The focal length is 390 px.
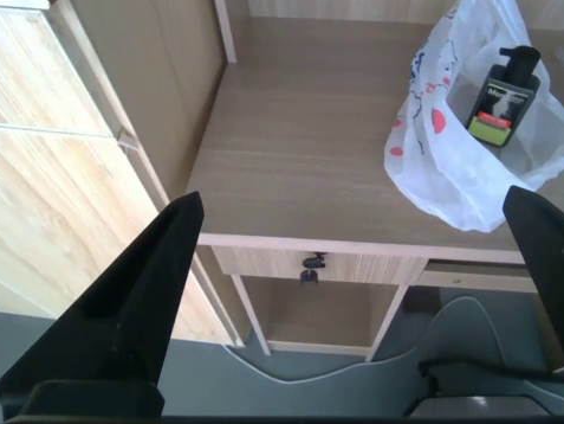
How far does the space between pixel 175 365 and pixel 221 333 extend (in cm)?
23.2

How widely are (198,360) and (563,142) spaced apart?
969mm

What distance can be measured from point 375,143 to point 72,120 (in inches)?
14.18

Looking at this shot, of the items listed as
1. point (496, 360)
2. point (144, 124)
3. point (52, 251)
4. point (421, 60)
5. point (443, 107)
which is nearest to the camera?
point (443, 107)

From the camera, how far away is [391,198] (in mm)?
488

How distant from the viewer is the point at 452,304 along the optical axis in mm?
1119

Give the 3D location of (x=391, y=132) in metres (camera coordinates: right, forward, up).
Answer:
(0.143, 0.514, 0.104)

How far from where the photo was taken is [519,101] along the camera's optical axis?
1.529 feet

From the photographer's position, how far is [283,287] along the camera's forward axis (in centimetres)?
106.4

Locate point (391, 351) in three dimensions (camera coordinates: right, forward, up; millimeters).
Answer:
(298, 1057, -381)

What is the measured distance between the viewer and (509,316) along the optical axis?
108.8 cm

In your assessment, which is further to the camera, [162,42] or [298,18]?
[298,18]

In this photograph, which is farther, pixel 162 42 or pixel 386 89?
pixel 386 89

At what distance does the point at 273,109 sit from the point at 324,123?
3.14 inches

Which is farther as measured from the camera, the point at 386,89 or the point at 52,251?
the point at 52,251

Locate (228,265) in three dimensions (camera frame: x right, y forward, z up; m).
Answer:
(-0.077, 0.575, -0.078)

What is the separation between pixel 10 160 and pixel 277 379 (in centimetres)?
80.7

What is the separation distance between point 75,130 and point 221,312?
1.734 feet

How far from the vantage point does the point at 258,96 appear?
61.1cm

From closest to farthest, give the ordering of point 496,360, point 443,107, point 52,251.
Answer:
point 443,107 → point 52,251 → point 496,360

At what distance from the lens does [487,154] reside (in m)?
0.391

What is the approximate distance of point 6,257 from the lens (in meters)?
0.726

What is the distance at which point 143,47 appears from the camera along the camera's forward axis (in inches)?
16.97
